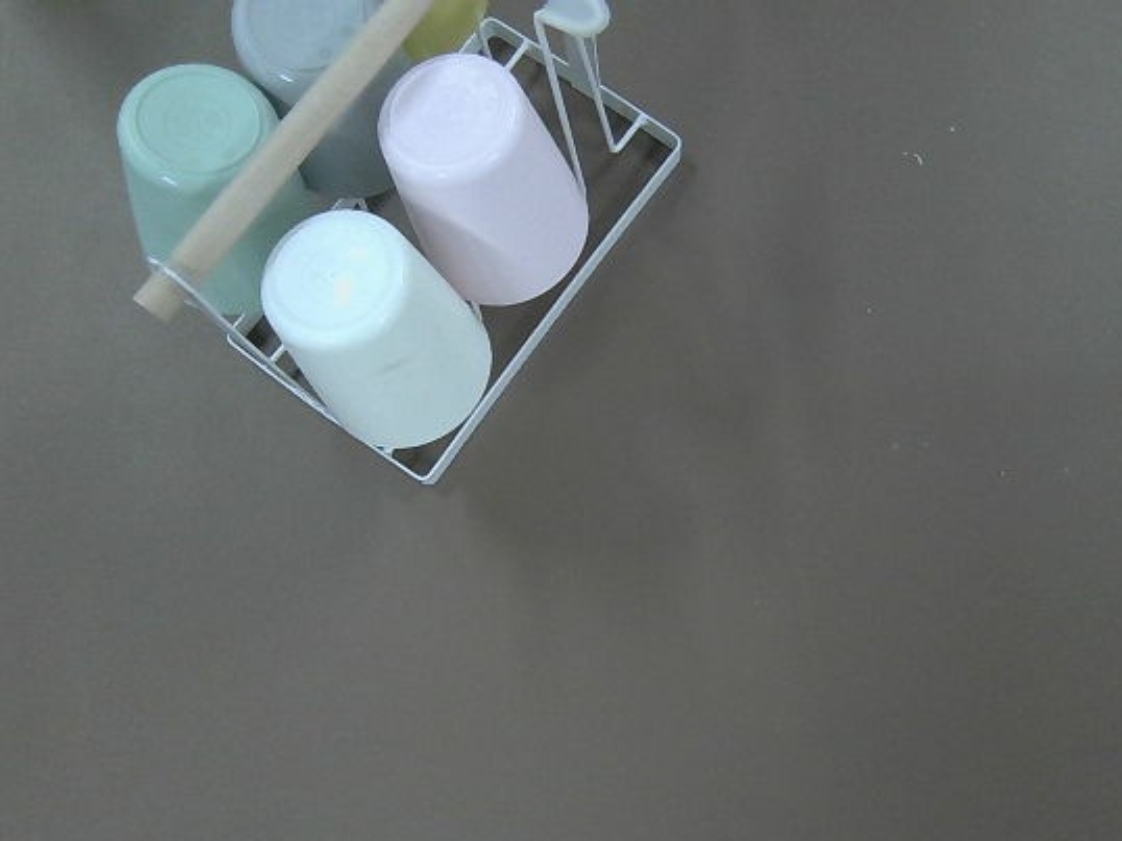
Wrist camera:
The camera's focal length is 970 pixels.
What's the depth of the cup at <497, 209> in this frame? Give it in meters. 0.37 m.
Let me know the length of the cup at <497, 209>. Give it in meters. 0.10 m.
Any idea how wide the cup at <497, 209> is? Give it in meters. 0.06 m.
